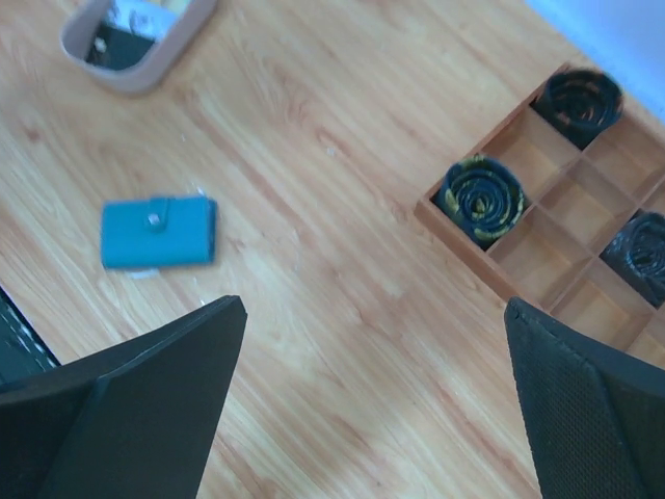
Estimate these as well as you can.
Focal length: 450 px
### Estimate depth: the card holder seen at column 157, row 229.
Around 44.7 cm.

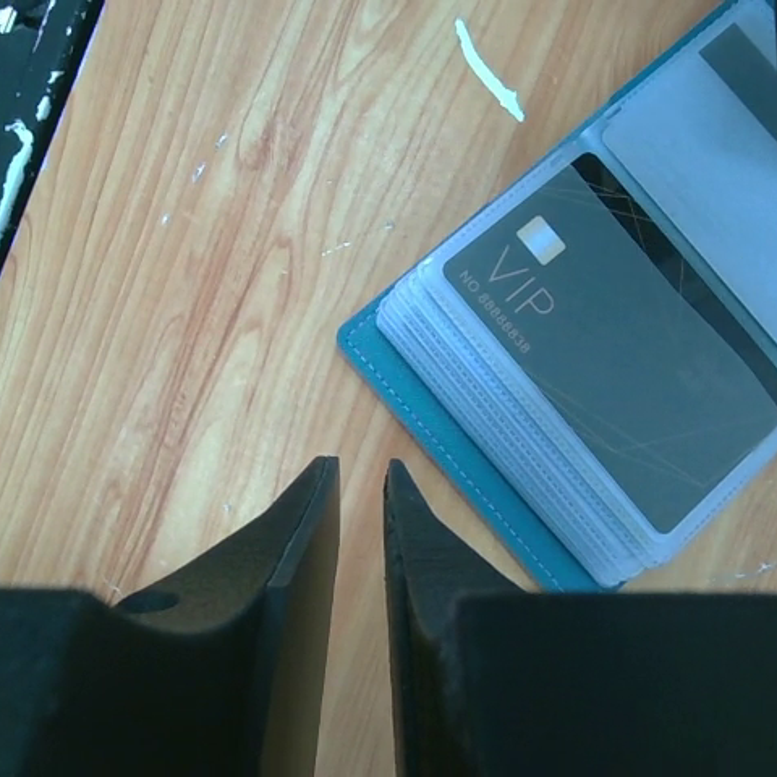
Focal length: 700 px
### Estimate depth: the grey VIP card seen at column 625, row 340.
Around 17.3 cm.

